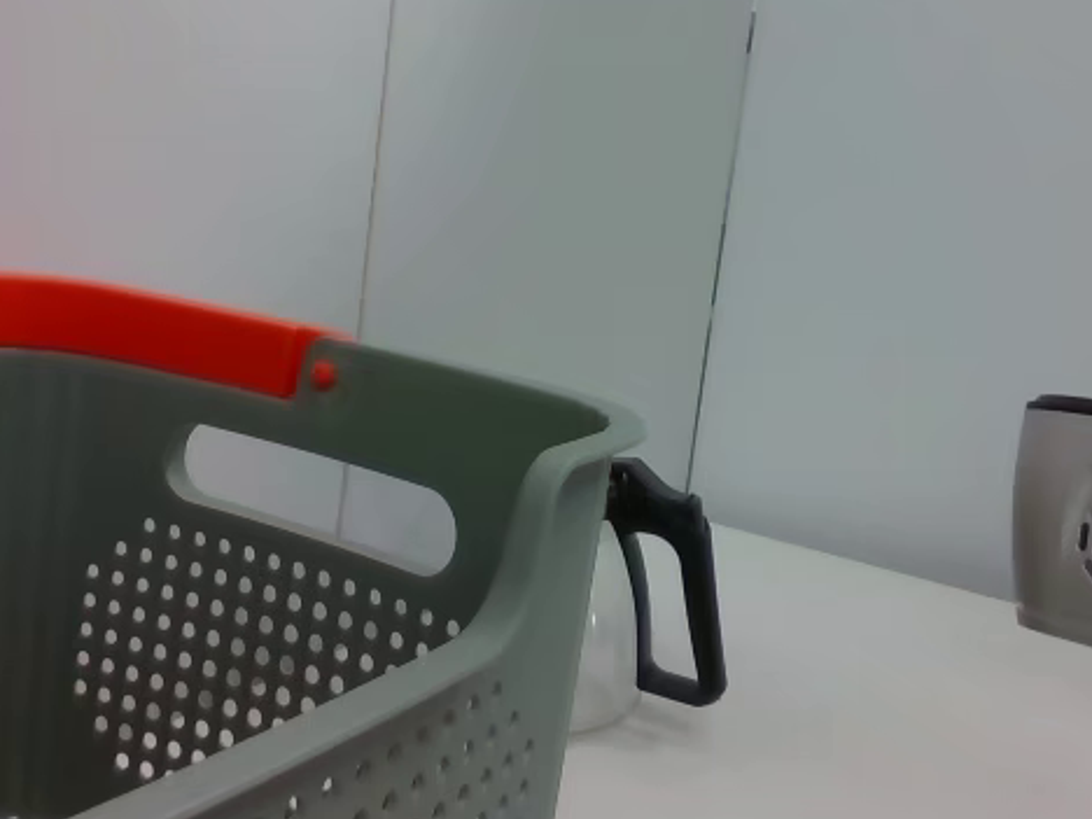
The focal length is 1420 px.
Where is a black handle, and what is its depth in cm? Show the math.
Position in the image: (645, 507)
Endpoints: (649, 471), (691, 703)
Apparent size = √((691 − 649)² + (703 − 471)²) = 236 px
Real size ≈ 10.4 cm
Depth = focal length × real size ÷ apparent size = 1420 × 10.4 ÷ 236 = 62.6 cm
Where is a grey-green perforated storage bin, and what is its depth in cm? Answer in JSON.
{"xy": [136, 666], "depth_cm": 46.5}
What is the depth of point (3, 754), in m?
0.476
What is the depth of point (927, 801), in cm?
60.5
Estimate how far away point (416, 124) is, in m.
0.688
